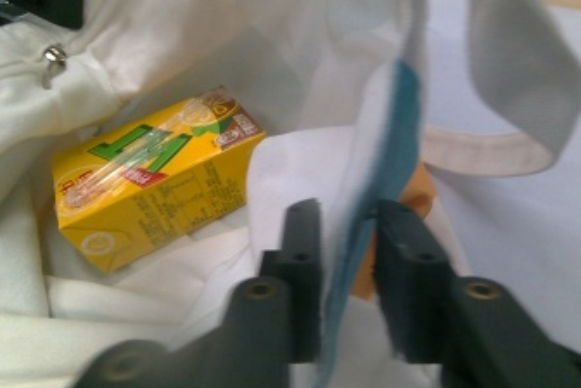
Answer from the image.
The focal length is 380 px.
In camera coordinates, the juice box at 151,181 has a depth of 17.9 cm.
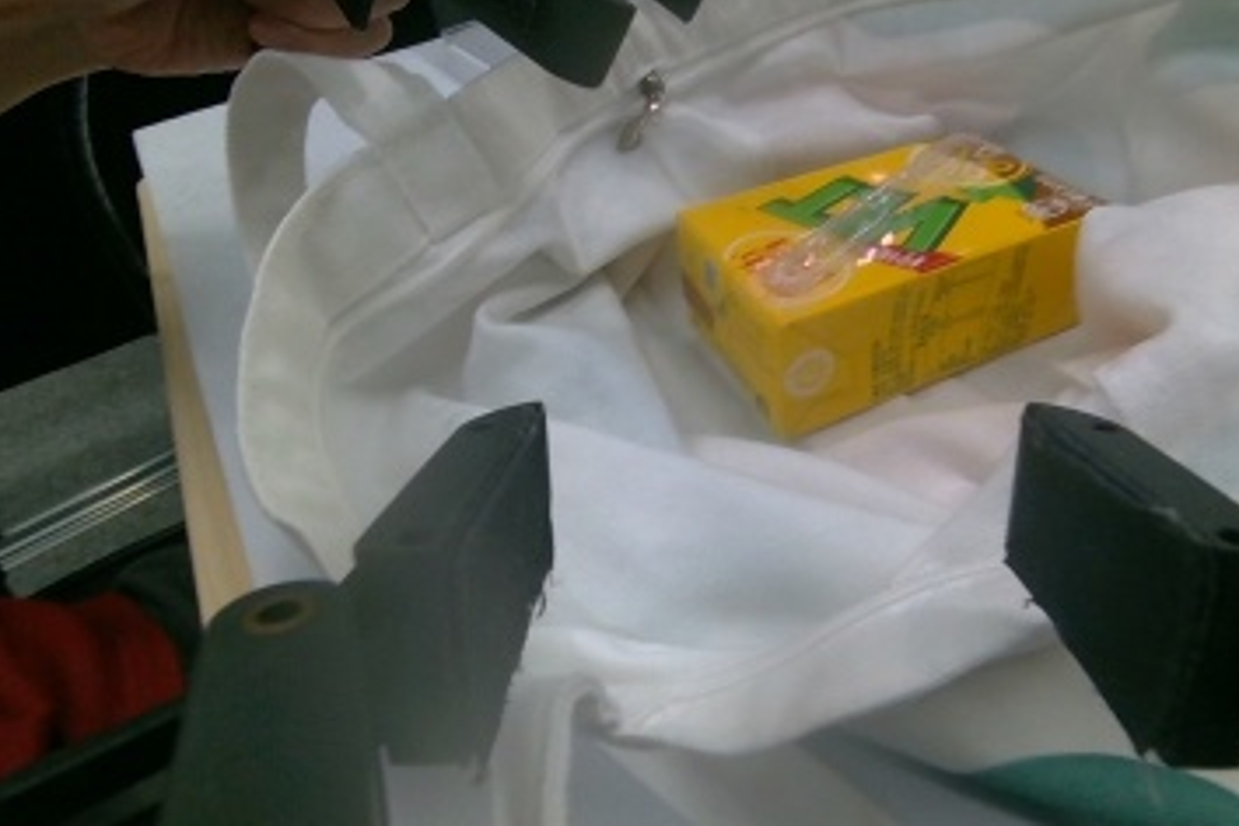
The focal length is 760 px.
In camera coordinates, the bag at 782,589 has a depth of 16.0 cm.
